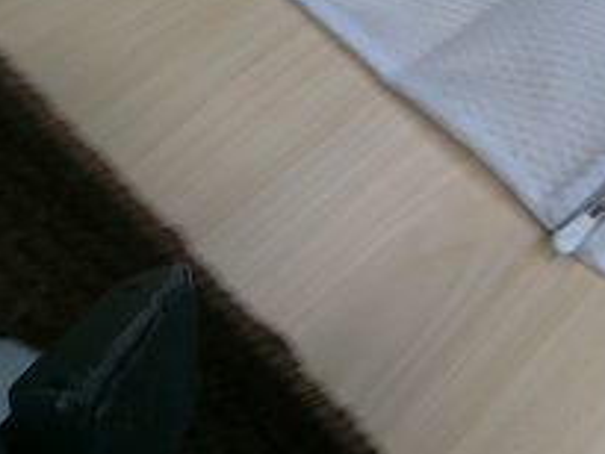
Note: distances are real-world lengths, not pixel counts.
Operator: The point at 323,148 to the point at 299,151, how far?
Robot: Somewhere around 11 millimetres.
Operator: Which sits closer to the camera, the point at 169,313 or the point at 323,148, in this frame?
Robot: I'd say the point at 169,313.
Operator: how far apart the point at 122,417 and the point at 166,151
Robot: Best guess: 228 millimetres.
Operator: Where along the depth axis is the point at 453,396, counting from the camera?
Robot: It's roughly 239 millimetres from the lens.
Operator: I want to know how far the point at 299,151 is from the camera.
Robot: Its depth is about 289 millimetres.
